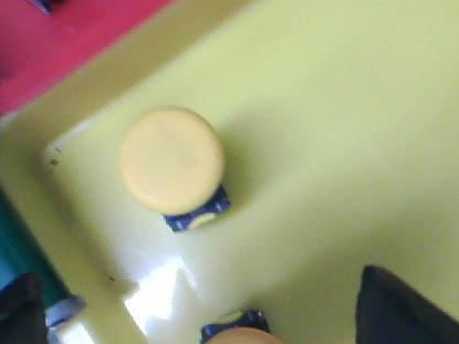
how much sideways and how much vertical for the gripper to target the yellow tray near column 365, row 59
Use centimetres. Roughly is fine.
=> right by 8 centimeters, then up by 2 centimeters
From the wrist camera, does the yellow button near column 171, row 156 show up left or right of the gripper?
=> left
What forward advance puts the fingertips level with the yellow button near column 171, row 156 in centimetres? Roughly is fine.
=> 8 centimeters
